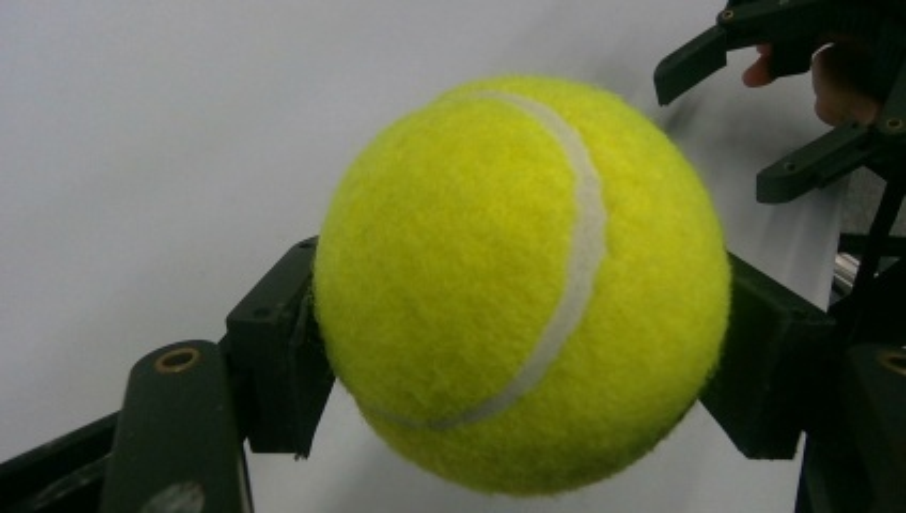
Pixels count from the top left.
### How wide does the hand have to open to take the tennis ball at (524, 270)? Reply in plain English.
Something like 4.6 cm.

